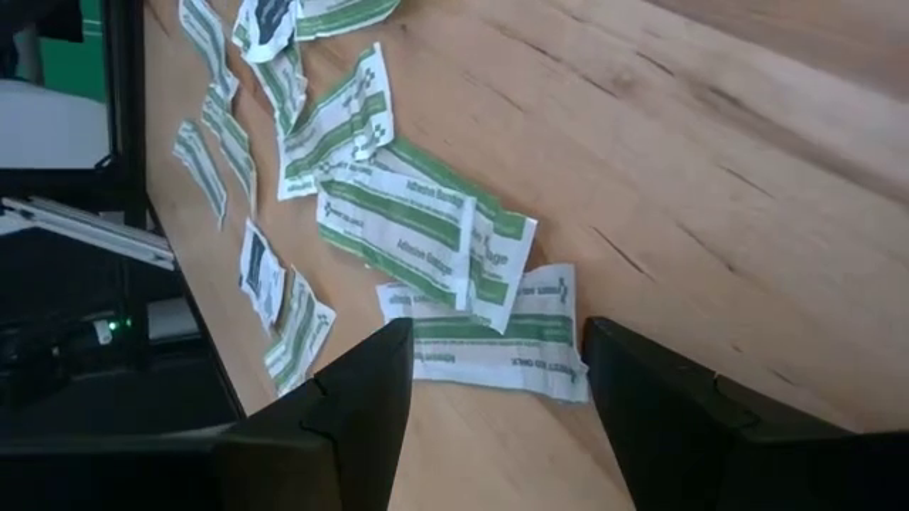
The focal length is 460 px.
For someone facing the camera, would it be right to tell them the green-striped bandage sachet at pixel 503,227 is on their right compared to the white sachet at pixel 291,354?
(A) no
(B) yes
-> (A)
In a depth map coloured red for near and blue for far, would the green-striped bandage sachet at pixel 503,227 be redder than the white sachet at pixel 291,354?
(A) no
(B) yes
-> (B)
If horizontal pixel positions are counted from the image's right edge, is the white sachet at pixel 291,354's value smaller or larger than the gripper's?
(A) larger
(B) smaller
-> (A)
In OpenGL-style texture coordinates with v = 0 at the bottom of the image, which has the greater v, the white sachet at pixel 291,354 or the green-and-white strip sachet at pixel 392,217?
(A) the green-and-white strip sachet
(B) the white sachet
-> (A)
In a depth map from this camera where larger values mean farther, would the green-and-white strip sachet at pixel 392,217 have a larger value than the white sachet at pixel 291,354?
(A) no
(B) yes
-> (A)
